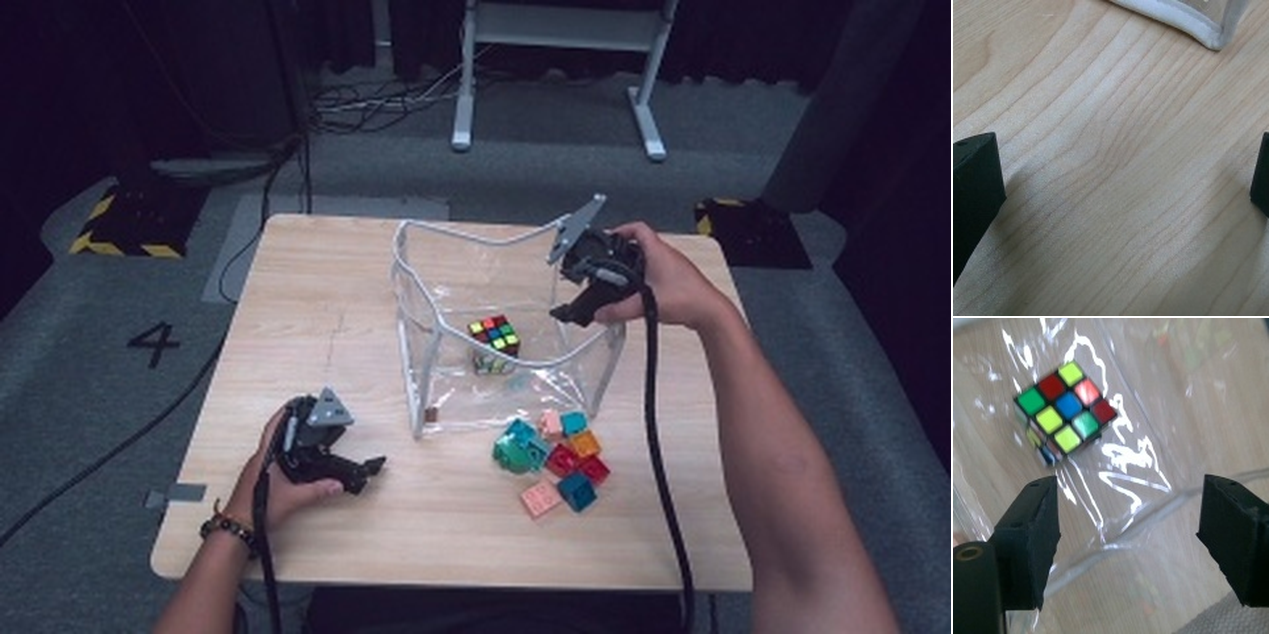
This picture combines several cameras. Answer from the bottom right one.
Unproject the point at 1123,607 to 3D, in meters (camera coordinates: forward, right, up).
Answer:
(0.262, 0.011, -0.120)

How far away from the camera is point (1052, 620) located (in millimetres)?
243

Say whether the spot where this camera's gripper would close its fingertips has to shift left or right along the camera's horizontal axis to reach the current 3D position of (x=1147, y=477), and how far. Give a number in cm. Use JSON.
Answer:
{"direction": "right", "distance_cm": 2.8}

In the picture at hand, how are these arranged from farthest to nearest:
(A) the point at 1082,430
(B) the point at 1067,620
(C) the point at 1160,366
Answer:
(C) the point at 1160,366, (B) the point at 1067,620, (A) the point at 1082,430

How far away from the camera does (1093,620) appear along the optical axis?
25.3 cm

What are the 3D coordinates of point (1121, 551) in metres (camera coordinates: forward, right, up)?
(0.267, 0.009, -0.070)

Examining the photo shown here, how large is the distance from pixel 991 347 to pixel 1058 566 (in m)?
0.20

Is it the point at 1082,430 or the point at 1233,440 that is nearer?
the point at 1082,430

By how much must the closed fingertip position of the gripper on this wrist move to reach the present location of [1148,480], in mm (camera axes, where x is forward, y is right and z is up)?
(171, 30, 2)

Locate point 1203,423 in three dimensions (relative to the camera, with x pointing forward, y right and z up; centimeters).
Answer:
(31.0, 10.0, 5.6)

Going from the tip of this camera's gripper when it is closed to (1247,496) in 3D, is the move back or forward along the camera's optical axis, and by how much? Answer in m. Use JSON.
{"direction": "back", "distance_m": 0.028}

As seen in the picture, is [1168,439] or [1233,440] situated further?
[1233,440]

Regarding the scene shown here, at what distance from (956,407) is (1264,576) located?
25.2 cm

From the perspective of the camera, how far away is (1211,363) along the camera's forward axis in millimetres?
322

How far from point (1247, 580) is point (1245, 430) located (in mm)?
289

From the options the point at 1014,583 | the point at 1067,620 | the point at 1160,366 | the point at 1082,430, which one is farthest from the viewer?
the point at 1160,366

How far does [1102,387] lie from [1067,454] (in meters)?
0.11

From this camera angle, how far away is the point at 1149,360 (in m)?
0.30

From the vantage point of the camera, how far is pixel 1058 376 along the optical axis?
8.22 inches

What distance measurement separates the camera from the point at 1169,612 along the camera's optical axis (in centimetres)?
27.4

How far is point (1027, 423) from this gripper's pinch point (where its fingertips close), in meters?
0.13

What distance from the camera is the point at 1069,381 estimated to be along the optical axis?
8.28 inches

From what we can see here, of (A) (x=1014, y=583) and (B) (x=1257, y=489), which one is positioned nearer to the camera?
(A) (x=1014, y=583)

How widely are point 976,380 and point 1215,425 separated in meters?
0.24

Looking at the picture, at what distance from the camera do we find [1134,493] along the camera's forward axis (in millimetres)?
277

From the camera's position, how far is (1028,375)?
260 millimetres

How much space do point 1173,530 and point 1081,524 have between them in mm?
93
